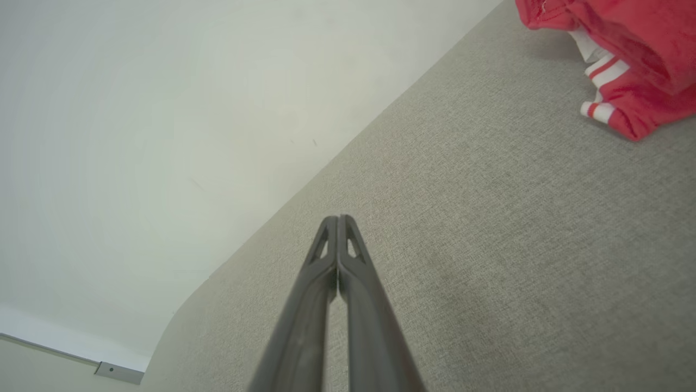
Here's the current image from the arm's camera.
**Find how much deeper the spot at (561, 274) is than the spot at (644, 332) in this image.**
Something like 33 mm.

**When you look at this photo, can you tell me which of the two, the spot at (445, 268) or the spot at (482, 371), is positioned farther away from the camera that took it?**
The spot at (445, 268), by depth.

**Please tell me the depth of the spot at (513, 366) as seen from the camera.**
It's 130 mm away.

